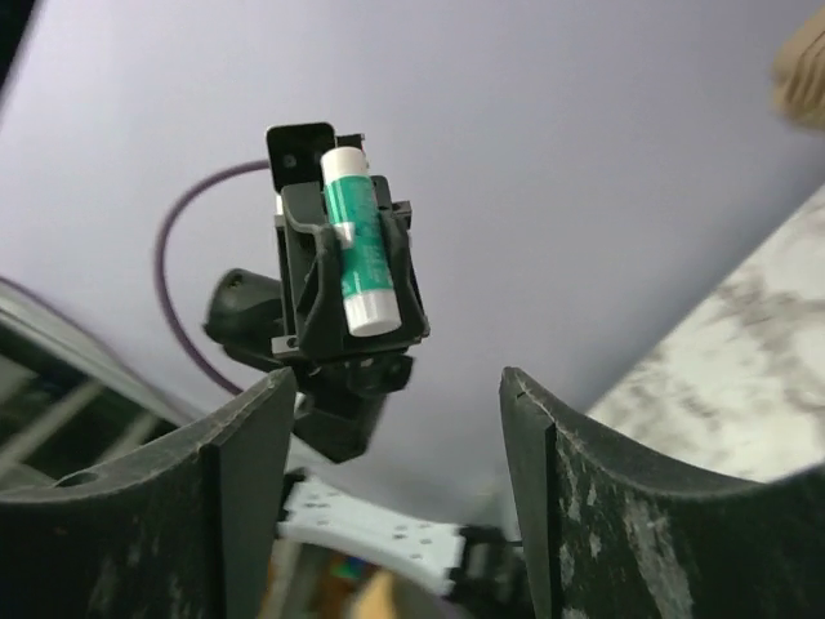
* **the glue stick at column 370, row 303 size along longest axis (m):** 0.078
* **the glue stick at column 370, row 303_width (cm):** 1.6
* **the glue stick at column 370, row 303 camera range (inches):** 7.2
